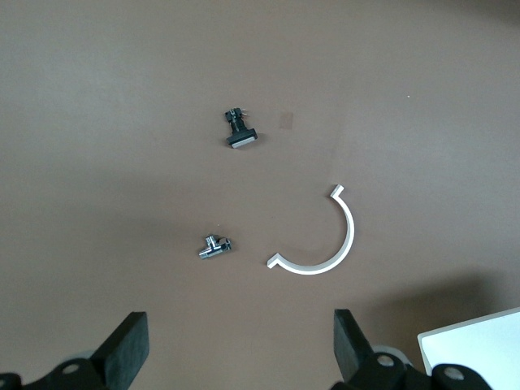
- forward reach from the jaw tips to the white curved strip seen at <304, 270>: 40cm.
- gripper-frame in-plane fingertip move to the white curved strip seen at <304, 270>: Right: 9cm, down: 10cm.
